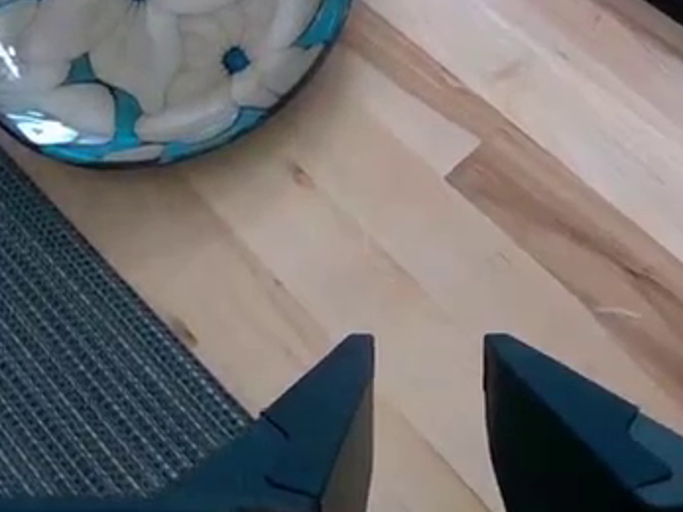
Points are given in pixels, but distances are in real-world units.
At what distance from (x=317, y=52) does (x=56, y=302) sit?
18.3cm

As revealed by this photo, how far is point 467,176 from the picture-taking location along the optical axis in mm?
319

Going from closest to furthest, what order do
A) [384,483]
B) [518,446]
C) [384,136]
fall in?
1. [518,446]
2. [384,483]
3. [384,136]

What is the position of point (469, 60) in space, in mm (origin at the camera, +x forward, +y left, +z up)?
(343, -70, 106)

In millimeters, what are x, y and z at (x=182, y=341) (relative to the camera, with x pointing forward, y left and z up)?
(312, 76, -41)

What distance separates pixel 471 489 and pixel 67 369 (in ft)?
0.648

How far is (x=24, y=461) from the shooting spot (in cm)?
30.4

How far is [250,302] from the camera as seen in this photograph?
1.029 ft

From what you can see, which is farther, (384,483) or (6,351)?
(6,351)

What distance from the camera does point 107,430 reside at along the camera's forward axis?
303mm

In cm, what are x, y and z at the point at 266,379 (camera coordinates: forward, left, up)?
(29.9, 3.4, -5.7)

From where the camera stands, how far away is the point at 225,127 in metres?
0.327

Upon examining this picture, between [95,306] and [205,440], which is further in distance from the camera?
[95,306]

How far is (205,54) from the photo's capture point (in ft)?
1.175

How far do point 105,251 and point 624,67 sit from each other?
286 mm

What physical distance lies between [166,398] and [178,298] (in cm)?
4.9

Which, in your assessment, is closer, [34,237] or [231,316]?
[231,316]

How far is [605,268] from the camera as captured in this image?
0.957 feet

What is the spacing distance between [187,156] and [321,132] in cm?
7.0

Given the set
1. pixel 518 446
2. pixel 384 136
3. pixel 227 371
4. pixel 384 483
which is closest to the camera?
pixel 518 446

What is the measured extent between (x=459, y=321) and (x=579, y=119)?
0.124 m

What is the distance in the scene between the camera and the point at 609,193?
0.304 meters

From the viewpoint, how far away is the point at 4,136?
0.371 m
